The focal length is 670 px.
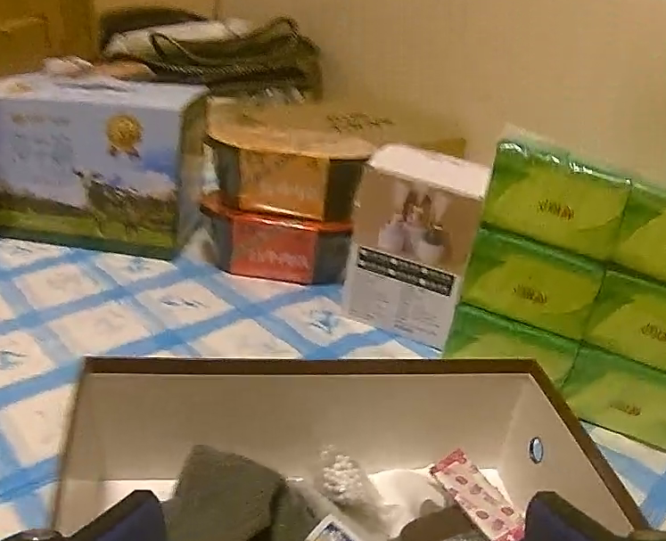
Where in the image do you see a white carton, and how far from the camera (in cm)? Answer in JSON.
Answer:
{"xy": [418, 248], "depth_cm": 69.7}

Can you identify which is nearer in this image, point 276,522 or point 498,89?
point 276,522

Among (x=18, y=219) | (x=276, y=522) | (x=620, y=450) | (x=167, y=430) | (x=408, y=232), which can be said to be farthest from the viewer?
(x=18, y=219)

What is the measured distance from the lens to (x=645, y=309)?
0.584m

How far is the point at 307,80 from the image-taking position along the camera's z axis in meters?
1.525

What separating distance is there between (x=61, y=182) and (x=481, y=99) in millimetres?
851

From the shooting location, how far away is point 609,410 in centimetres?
61.9

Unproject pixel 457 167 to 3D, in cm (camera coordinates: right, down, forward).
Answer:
(13.6, -11.5, 72.1)

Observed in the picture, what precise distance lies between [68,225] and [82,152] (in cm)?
10.2

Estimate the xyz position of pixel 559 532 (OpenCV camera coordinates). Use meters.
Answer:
(0.044, 0.050, 0.116)

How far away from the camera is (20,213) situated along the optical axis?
0.819 m

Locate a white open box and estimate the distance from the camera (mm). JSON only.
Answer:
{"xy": [222, 417], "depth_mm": 471}

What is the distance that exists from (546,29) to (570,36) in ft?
0.172

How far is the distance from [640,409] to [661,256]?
0.519ft

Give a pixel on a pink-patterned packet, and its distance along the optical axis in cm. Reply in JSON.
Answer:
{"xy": [476, 502], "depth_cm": 45.6}

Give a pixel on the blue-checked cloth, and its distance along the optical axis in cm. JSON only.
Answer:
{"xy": [8, 328], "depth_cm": 65.0}

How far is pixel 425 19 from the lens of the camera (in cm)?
134.3

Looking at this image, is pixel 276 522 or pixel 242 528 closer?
pixel 242 528

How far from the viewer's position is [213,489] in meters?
0.344

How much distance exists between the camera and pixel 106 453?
47.0 cm

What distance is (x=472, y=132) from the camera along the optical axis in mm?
1338
